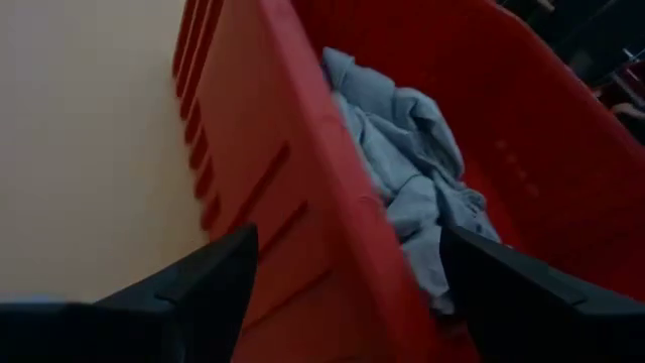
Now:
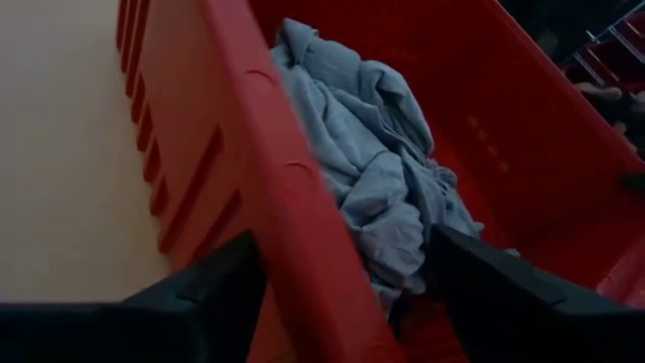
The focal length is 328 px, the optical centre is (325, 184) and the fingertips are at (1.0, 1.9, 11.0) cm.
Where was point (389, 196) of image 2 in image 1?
[422, 218]
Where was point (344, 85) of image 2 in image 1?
[379, 111]
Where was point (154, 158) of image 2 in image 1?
[207, 176]
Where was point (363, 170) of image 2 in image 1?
[397, 193]
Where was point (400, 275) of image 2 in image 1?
[431, 296]
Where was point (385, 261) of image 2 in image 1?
[418, 281]
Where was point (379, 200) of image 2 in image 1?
[412, 222]
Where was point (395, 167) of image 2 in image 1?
[428, 191]
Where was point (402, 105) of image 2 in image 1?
[434, 130]
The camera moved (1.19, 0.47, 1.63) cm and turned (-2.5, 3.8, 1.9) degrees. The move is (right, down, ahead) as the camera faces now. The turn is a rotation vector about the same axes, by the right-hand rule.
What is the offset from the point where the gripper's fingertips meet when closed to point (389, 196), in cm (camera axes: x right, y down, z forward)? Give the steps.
Match in image 1: (422, 218)
Lens distortion: small
With the camera's turn undone = (422, 218) rotated by (2.5, -3.8, -1.9) degrees = (399, 200)
Disparity in x = 399 - 389 = 10 px
Pixels from centre = 399 - 325 = 74 px
Depth = (focal length · move right - pixels from centre · move ahead) / disparity = (328 · 1.19 - 74 · 1.63) / 10 = (390.32 - 120.62) / 10 = 269.7 / 10 = 27.0 cm
Right of the camera = (x - centre x) · depth / focal length = (389 - 325) · 27.0 / 328 = 5.3 cm
Down from the camera = (y - centre y) · depth / focal length = (196 - 184) · 27.0 / 328 = 1.0 cm
From the fingertips = (right, down, depth) - fingertips = (5.3, 1.0, 27.0) - (1.0, 1.9, 11.0) = (4.3, -0.9, 16.0) cm
Would the fingertips close on that exact spot? no
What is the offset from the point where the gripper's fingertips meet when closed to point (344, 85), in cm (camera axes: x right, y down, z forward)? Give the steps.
Match in image 1: (379, 111)
Lens distortion: small
With the camera's turn undone = (379, 111) rotated by (2.5, -3.8, -1.9) degrees = (355, 95)
Disparity in x = 355 - 344 = 11 px
Pixels from centre = 355 - 325 = 30 px
Depth = (focal length · move right - pixels from centre · move ahead) / disparity = (328 · 1.19 - 30 · 1.63) / 11 = (390.32 - 48.9) / 11 = 341.42 / 11 = 31.0 cm
Right of the camera = (x - centre x) · depth / focal length = (344 - 325) · 31.0 / 328 = 1.8 cm
Down from the camera = (y - centre y) · depth / focal length = (85 - 184) · 31.0 / 328 = -9.4 cm
From the fingertips = (right, down, depth) - fingertips = (1.8, -9.4, 31.0) - (1.0, 1.9, 11.0) = (0.8, -11.3, 20.0) cm
Would the fingertips close on that exact spot? no
